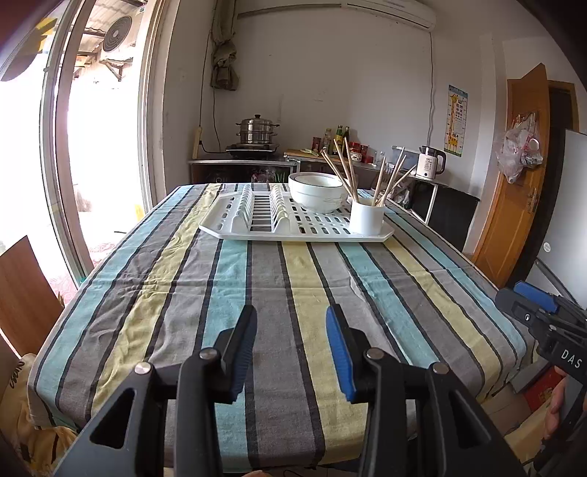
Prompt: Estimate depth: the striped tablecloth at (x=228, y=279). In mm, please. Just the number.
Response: 293

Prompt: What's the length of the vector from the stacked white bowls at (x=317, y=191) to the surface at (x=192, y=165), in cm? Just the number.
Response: 124.3

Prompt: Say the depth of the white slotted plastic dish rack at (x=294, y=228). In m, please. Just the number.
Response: 0.438

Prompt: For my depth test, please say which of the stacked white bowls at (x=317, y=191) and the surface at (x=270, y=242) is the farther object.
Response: stacked white bowls at (x=317, y=191)

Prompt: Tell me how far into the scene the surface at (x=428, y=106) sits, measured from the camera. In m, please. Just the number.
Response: 1.371

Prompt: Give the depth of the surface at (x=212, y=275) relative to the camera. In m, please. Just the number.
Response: 0.298

